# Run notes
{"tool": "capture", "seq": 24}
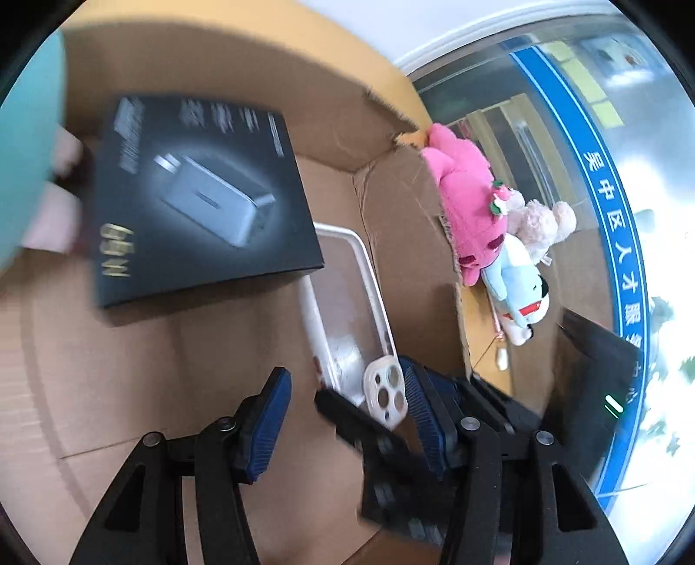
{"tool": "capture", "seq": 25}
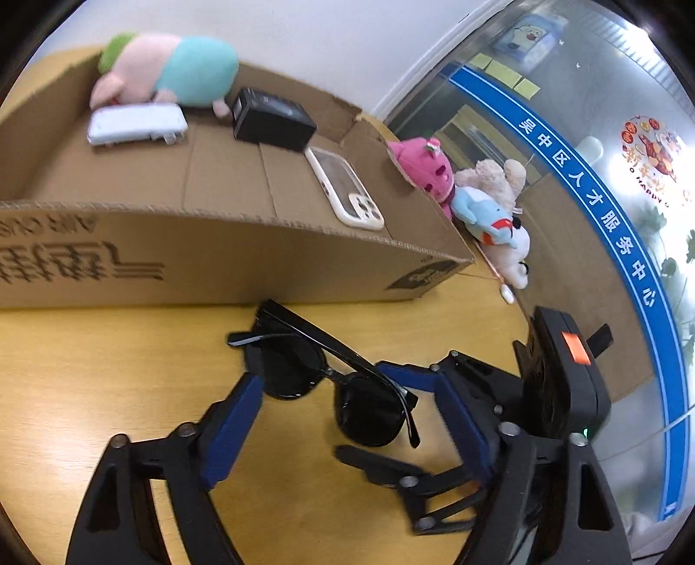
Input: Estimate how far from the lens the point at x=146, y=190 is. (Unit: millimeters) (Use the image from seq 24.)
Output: 66 millimeters
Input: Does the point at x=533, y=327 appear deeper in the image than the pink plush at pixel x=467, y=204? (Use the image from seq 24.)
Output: Yes
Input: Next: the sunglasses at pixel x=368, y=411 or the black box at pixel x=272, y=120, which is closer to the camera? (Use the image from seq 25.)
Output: The sunglasses
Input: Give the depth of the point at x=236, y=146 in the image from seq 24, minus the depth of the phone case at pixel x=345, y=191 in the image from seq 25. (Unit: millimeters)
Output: -219 millimeters
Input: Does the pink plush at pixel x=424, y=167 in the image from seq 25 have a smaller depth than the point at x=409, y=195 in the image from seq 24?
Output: No
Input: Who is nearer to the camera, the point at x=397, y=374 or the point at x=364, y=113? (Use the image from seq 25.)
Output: The point at x=397, y=374
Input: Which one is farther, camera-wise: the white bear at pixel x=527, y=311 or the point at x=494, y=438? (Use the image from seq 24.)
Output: The white bear at pixel x=527, y=311
